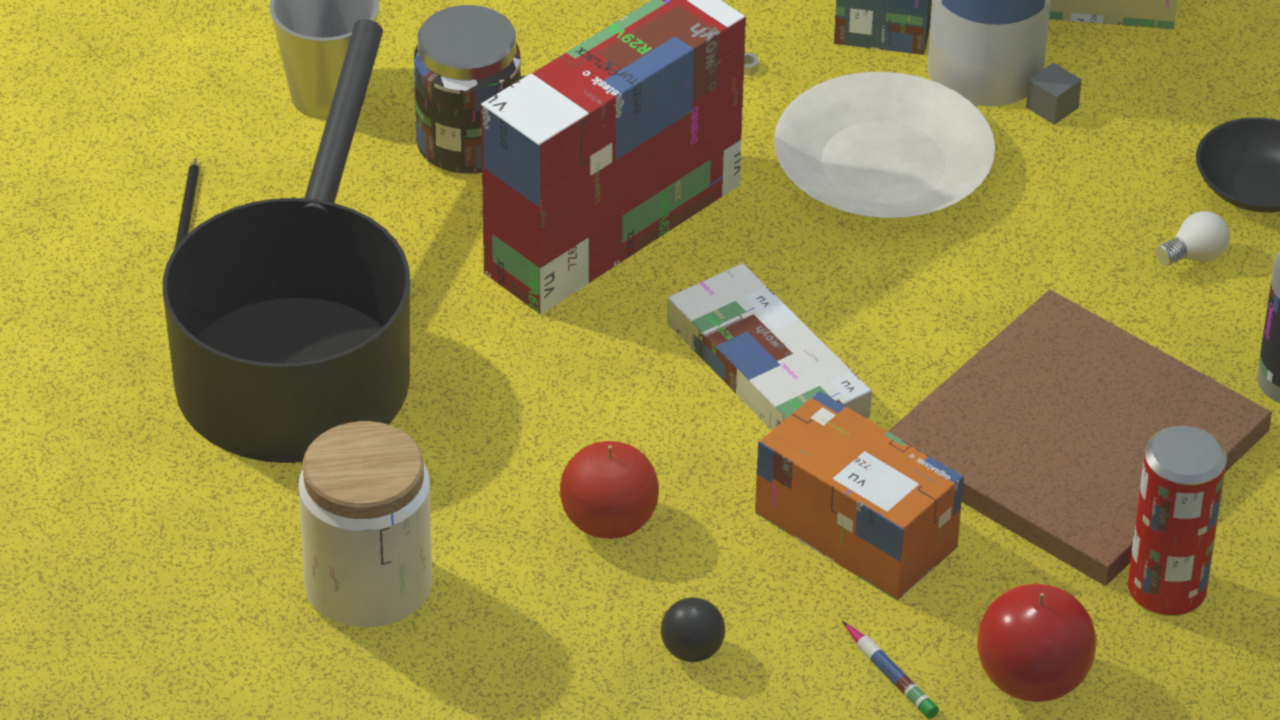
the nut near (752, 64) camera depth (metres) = 3.33
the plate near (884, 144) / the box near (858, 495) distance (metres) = 0.43
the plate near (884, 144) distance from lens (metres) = 3.27
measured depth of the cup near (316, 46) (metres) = 3.22
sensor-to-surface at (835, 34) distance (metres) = 3.35
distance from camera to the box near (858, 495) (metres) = 2.92
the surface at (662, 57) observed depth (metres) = 3.09
